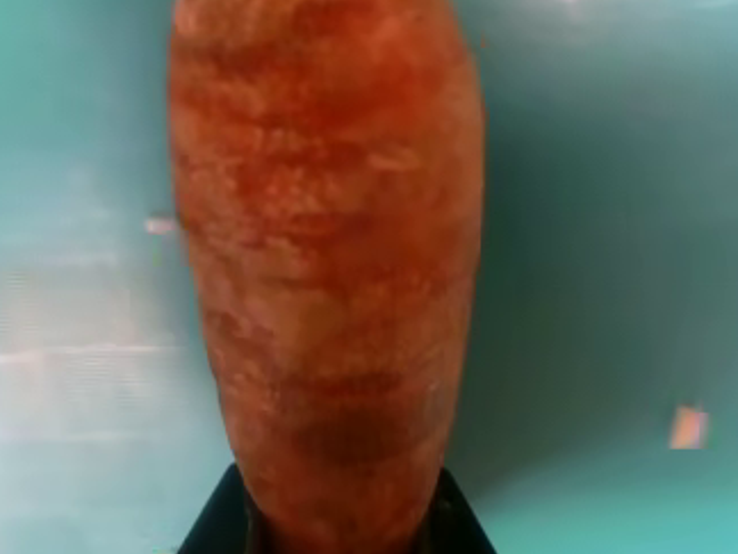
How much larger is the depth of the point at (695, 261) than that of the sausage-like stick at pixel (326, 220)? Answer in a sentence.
In this image, the point at (695, 261) is behind the sausage-like stick at pixel (326, 220) by roughly 0.030 meters.
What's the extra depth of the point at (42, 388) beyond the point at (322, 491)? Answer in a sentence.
The extra depth of the point at (42, 388) over the point at (322, 491) is 0.023 meters.
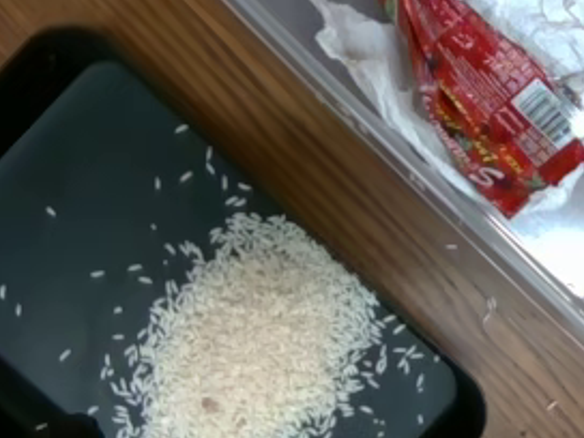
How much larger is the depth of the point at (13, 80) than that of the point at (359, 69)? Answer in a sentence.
In this image, the point at (13, 80) is behind the point at (359, 69) by roughly 0.077 meters.
